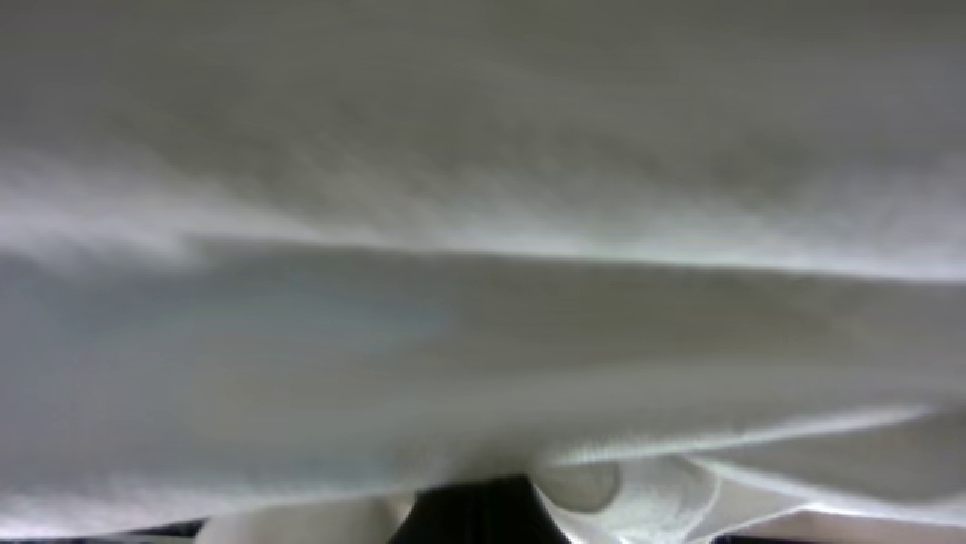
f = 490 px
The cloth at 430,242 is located 48 mm from the end effector's fingertips.
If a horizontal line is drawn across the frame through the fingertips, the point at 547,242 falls above it.
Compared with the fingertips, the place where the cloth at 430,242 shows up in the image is higher.
